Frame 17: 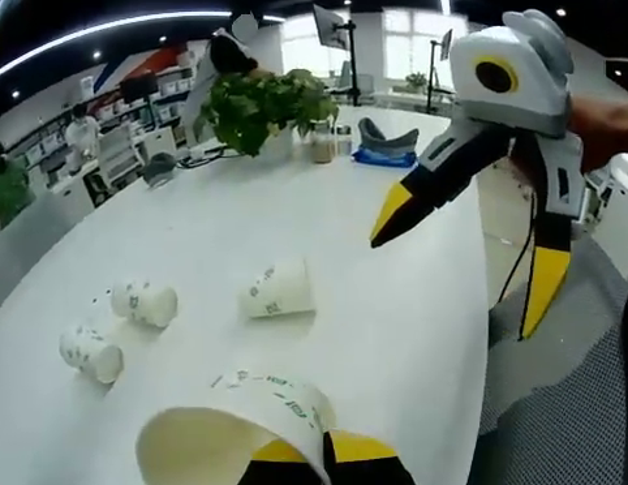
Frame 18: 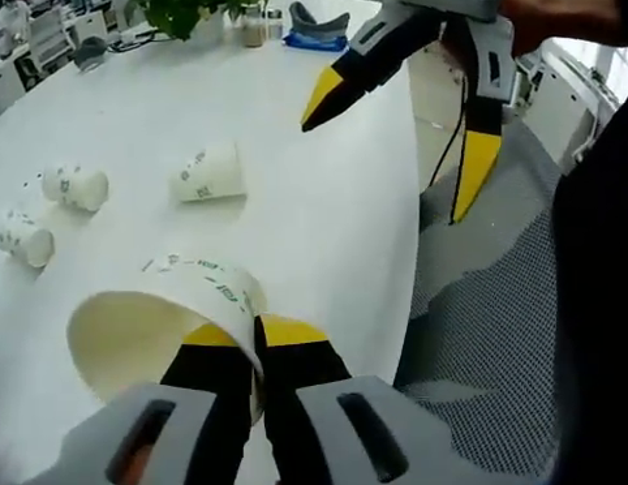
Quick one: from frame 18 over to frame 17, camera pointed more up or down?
up
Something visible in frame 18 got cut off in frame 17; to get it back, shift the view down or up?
down
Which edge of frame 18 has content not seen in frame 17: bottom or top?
bottom
